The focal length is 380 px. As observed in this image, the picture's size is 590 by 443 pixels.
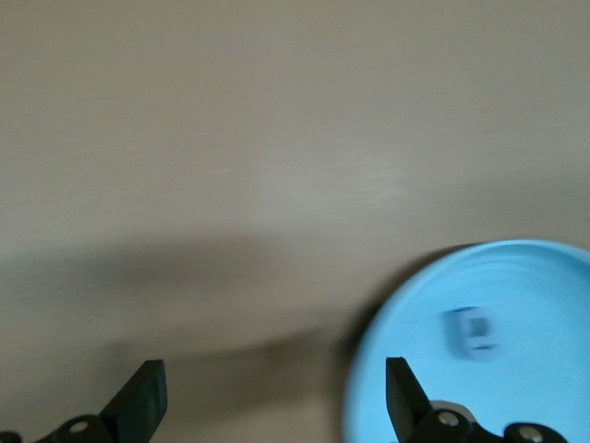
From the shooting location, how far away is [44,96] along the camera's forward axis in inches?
8.48

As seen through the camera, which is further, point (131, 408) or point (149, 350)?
point (149, 350)

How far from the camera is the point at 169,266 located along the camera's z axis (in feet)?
0.72

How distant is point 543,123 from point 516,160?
3.1 centimetres

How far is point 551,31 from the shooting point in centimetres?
24.2

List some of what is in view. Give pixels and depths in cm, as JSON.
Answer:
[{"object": "blue plate", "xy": [530, 323], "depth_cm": 23.0}, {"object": "small pale-blue letter", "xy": [471, 335], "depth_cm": 22.2}]

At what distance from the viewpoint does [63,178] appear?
0.705 feet

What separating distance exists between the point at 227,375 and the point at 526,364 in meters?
0.18

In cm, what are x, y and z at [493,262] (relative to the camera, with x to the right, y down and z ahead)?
(12.0, 2.5, 22.3)

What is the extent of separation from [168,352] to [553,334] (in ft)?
0.78

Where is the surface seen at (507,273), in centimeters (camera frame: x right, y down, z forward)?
(13.1, 3.2, 22.6)

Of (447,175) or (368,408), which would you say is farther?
(447,175)

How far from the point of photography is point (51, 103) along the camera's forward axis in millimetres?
216

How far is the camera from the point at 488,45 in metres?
0.24

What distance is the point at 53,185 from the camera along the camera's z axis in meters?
0.21

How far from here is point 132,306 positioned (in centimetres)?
21.6

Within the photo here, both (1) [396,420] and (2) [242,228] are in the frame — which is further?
(2) [242,228]

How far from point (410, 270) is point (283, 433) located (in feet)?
0.41
